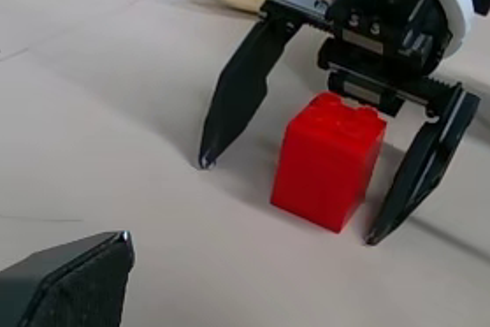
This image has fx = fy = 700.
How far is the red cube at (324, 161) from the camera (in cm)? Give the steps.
True size ~ 4.7 cm
Edges: (304, 216), (347, 104)
Size in pixels = sqrt((347 - 304)**2 + (216 - 104)**2) = 120 px
Depth = focal length * true size / size in pixels = 700 * 4.7 / 120 = 27.4 cm
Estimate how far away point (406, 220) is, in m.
0.29
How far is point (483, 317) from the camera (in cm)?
25.1
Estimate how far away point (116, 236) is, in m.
0.10
